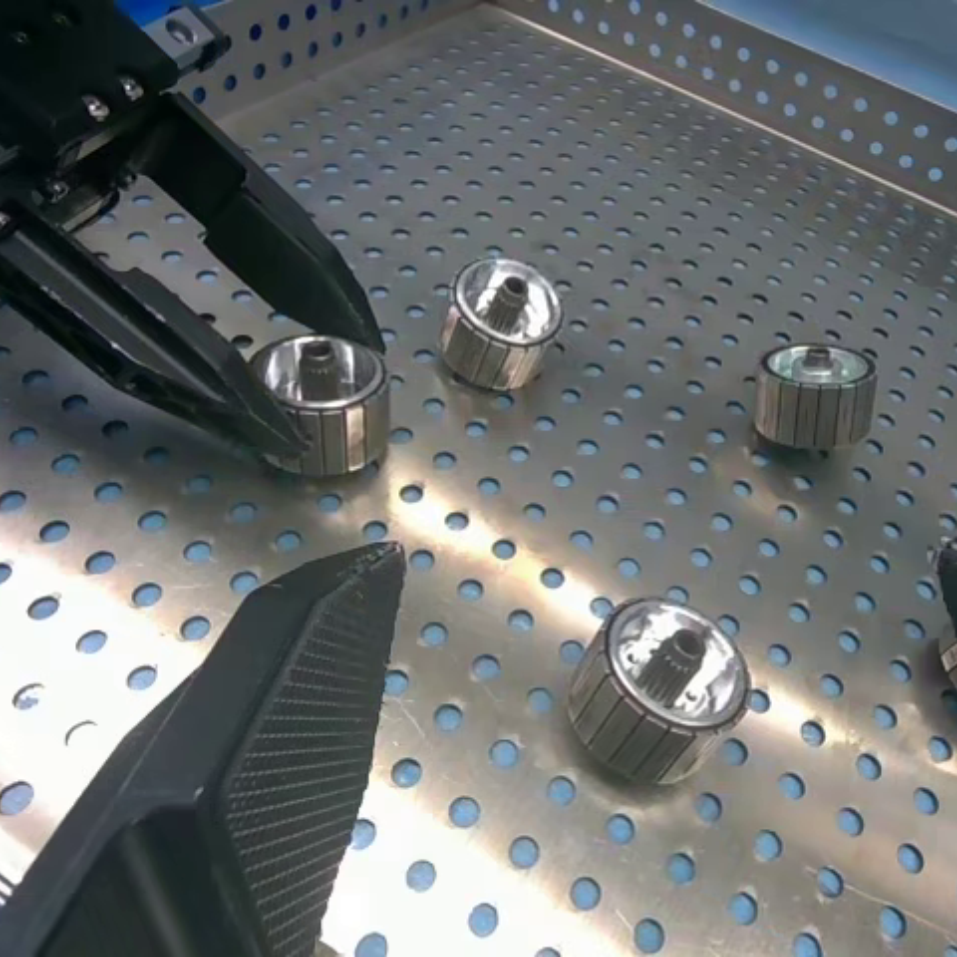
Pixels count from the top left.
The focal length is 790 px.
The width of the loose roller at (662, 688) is 42 mm.
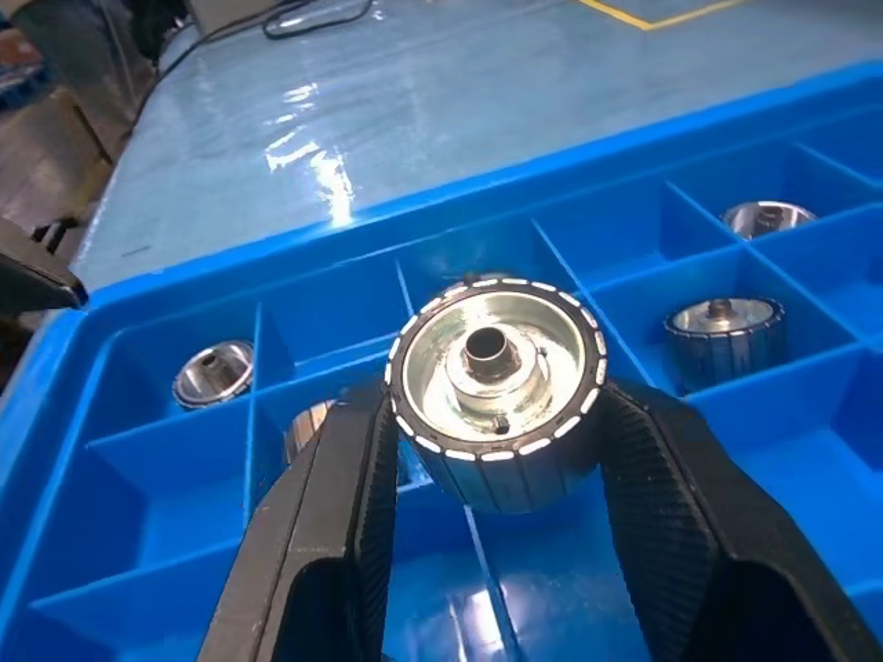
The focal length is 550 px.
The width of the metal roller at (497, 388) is 34 mm.
